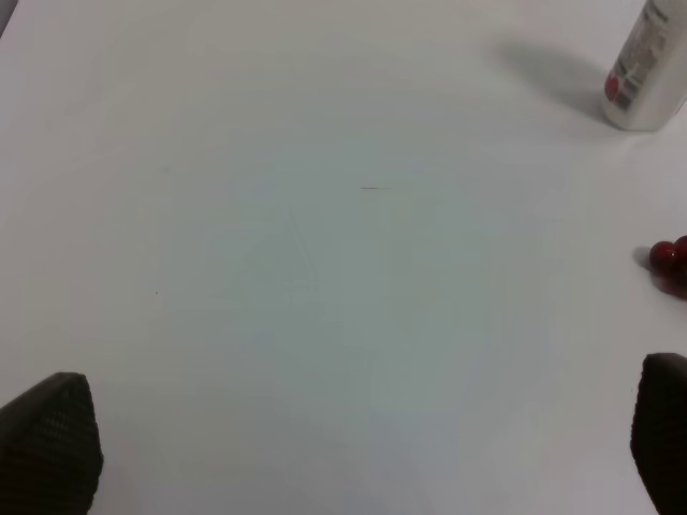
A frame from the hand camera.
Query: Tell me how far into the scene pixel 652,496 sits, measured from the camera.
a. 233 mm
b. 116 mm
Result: b
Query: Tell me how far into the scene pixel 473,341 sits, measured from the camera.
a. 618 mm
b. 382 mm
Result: b
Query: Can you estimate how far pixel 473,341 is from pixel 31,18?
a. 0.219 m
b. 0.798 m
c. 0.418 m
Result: c
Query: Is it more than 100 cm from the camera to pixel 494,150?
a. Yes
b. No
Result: b
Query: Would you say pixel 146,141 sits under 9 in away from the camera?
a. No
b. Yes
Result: a
